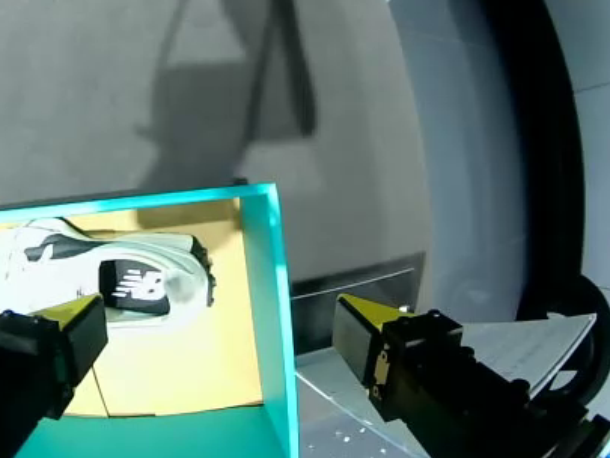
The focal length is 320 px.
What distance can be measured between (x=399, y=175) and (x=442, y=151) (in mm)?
1150

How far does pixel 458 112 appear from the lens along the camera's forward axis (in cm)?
143.8

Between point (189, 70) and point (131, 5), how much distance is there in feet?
0.415

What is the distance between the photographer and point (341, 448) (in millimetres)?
450

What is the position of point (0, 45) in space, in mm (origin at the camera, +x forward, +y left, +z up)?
(219, 390, 234)

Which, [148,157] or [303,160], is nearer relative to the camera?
[148,157]

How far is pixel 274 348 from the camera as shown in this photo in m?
0.280

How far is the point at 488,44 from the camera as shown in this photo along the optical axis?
1530 millimetres

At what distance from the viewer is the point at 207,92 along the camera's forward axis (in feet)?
1.086

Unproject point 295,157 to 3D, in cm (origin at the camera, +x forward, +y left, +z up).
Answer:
(37.6, 1.0, 8.5)

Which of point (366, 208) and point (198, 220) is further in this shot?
point (366, 208)

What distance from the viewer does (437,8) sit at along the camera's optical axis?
4.499 feet

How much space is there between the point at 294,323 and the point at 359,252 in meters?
0.123

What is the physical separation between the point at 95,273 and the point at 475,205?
169.7 centimetres

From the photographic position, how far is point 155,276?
284 millimetres

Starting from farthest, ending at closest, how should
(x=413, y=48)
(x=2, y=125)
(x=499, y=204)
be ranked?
(x=499, y=204) → (x=413, y=48) → (x=2, y=125)

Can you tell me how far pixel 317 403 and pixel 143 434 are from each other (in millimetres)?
240

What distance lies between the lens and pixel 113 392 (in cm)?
31.9

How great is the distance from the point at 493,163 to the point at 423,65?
26.49 inches

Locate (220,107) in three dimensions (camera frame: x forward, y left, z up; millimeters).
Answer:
(339, 94, 139)

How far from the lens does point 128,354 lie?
32.3cm

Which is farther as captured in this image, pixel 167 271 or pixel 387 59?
pixel 387 59

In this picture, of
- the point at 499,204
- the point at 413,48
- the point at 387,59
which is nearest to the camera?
the point at 387,59
